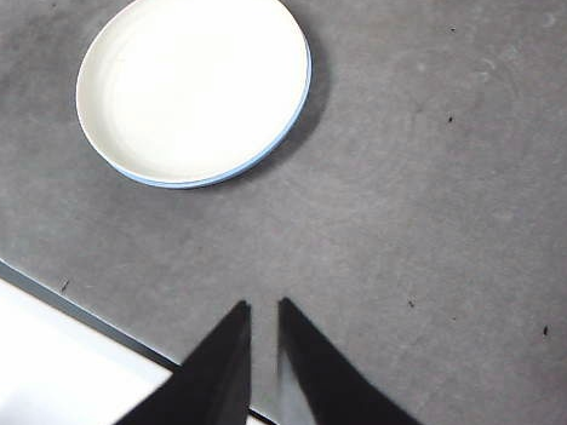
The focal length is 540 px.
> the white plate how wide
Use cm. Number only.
20
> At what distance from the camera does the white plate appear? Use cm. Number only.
49
